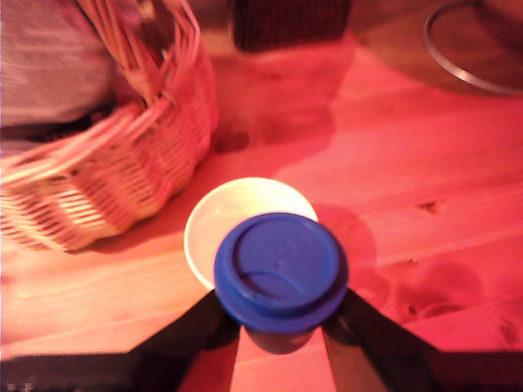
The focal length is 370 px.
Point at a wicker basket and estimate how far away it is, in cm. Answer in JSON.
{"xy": [123, 163], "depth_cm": 23.3}
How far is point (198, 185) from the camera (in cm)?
33.6
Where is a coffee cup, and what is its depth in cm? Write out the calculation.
Location: (219, 223)
Edge pixels: (185, 257), (292, 187)
Apparent size = sqrt((292 - 185)^2 + (257 - 187)^2) = 128 px
Physical size: about 8.0 cm
Distance = focal length * physical size / apparent size = 370 * 8.0 / 128 = 23.1 cm
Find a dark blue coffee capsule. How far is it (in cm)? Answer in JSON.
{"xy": [282, 270], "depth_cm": 9.1}
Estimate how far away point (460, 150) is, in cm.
35.6
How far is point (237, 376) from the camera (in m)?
0.25
